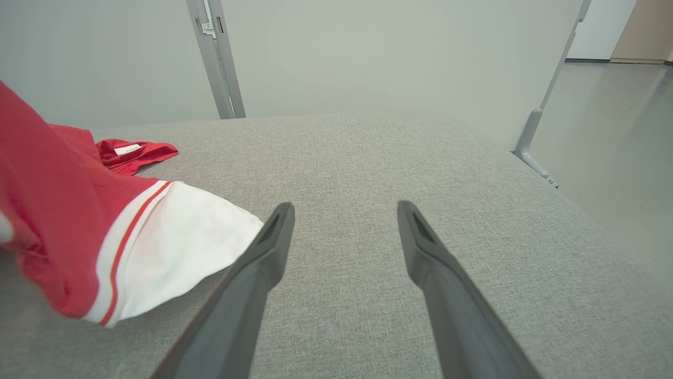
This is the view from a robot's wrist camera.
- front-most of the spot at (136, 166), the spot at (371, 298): the spot at (371, 298)
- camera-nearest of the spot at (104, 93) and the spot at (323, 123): the spot at (323, 123)
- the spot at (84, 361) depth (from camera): 153 mm
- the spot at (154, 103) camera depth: 633 mm
